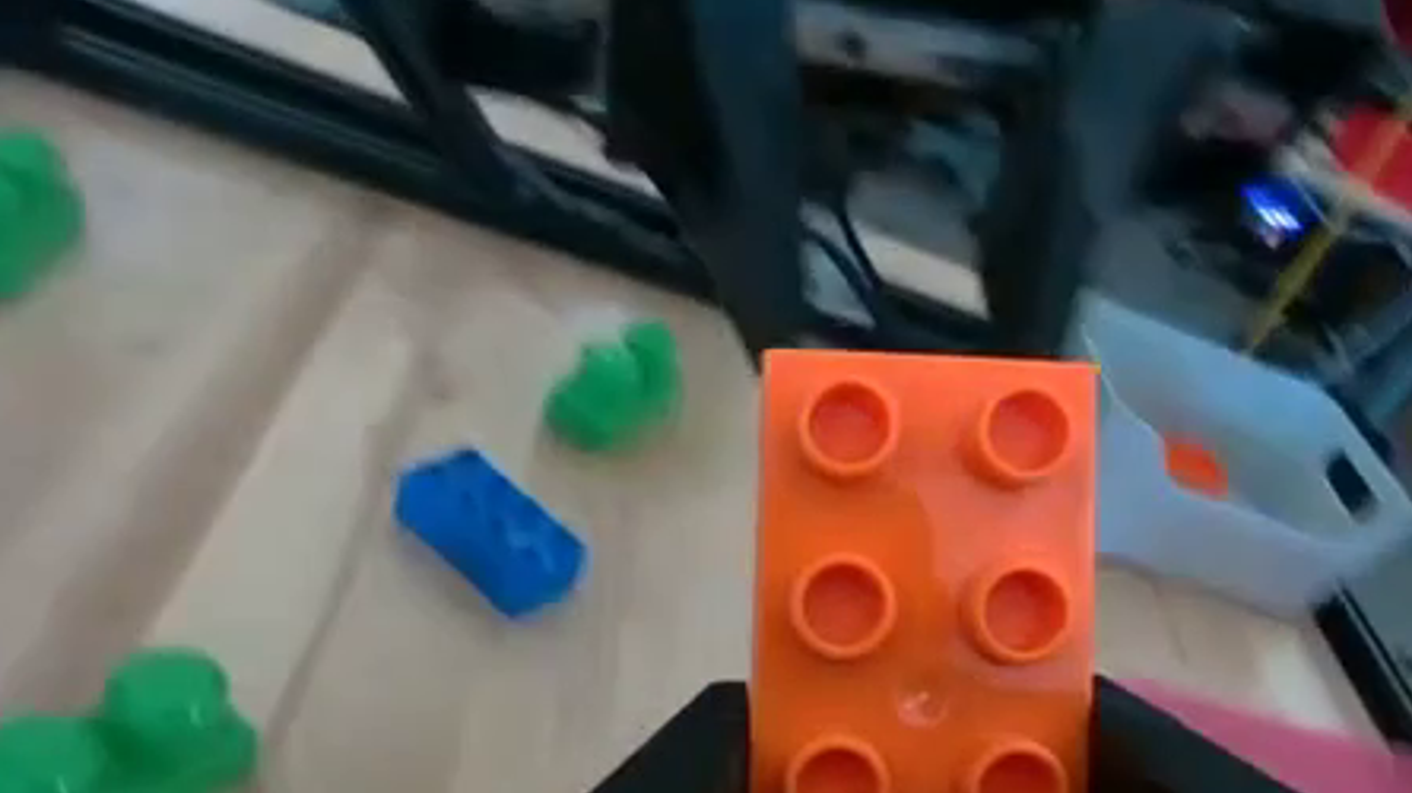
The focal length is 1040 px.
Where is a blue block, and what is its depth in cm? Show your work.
Location: (468, 512)
Edges: (414, 467), (563, 596)
Span in the image = √((563 - 414)² + (596 - 467)²) = 197 px
True span ≈ 6.6 cm
Distance = focal length · true span / span in the image = 1040 · 6.6 / 197 = 34.8 cm
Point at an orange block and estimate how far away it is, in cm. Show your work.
Location: (918, 696)
Edges: (750, 695), (1086, 704)
Span in the image = √((1086 - 750)² + (704 - 695)²) = 336 px
True span ≈ 3.1 cm
Distance = focal length · true span / span in the image = 1040 · 3.1 / 336 = 9.6 cm
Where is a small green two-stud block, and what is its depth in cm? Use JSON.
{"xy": [68, 791], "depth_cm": 22.1}
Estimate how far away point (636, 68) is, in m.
0.18
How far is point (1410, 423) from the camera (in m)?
3.20
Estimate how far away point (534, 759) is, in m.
0.31
